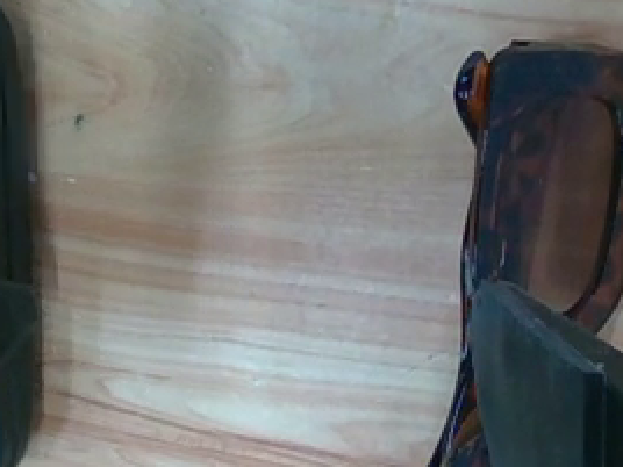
The point at (x=24, y=368) has a depth from the camera of 0.306 metres.
From the camera's viewpoint, the closer of the point at (x=314, y=442) and the point at (x=584, y=68) is the point at (x=584, y=68).
Measured from the camera, the point at (x=375, y=386) is 0.269 metres away.
Seen from the camera, of the point at (x=368, y=368) and the point at (x=579, y=226) the further one is the point at (x=368, y=368).
Between the point at (x=484, y=391) and the point at (x=579, y=226), the distance is 0.089 metres.
Seen from the camera, the point at (x=484, y=391) lies at a depth of 0.147 metres.
The point at (x=314, y=442) and the point at (x=24, y=368) are 0.094 metres apart.
The vector from the point at (x=375, y=386) to the point at (x=584, y=68) has a length of 0.102 metres.
